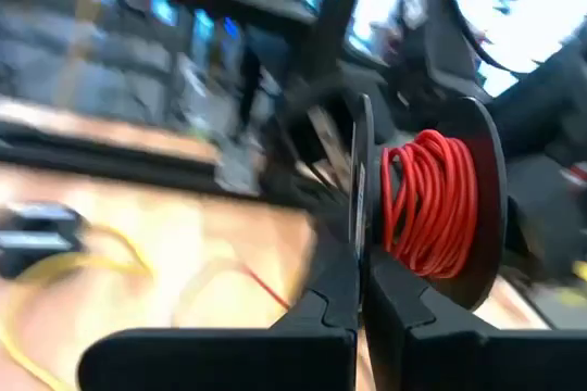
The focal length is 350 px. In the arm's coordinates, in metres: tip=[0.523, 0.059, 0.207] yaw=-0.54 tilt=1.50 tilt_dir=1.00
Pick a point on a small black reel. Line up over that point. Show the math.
Small black reel: at (482, 186)
Where the gripper would land: (353, 260)
Gap right in the picture ≈ 0.032 m
Gap up in the picture ≈ 0.009 m
Picture right, in the arm's axes = (cos(yaw), sin(yaw)) = (cos(-0.54), sin(-0.54)) = (0.858, -0.514)
Picture up, in the arm's axes = (-sin(yaw), cos(yaw)) = (0.514, 0.858)
Move = gap right × picture right + gap up × picture up = 0.032 × (0.858, -0.514) + 0.009 × (0.514, 0.858) = (0.032, -0.009) m
Target = tip + move = (0.523, 0.059) + (0.032, -0.009) = (0.555, 0.050) m
Distance to move = √(0.032² + (-0.009)²) = 0.033 m
Lined up before moving (within 0.02 m)? 0.033 ≥ 0.02, so no
